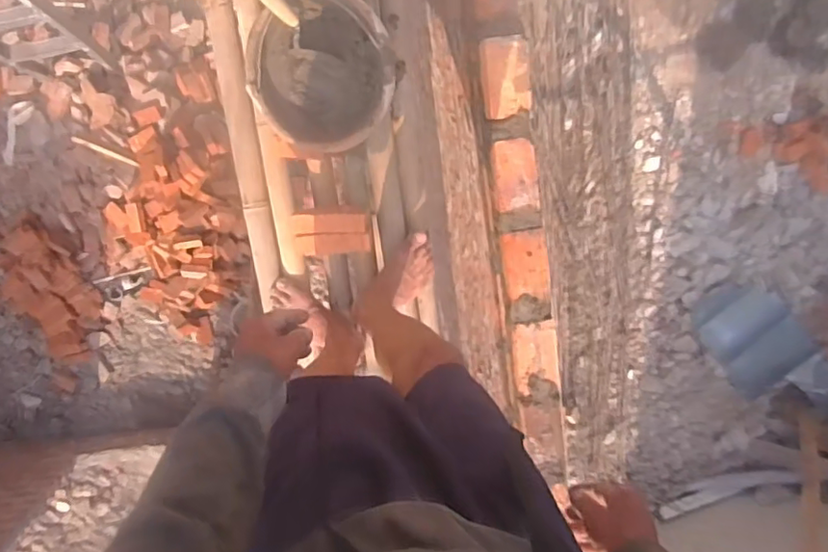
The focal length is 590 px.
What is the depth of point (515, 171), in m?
1.159
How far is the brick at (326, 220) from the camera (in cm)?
126.8
